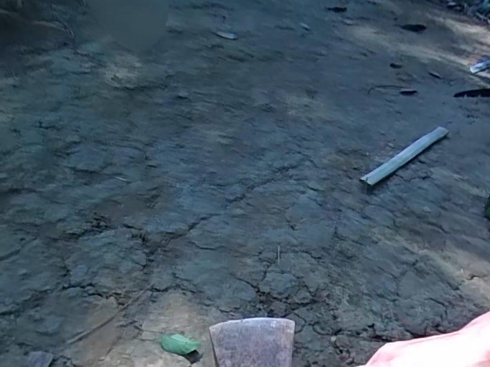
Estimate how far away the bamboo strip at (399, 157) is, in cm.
89.0
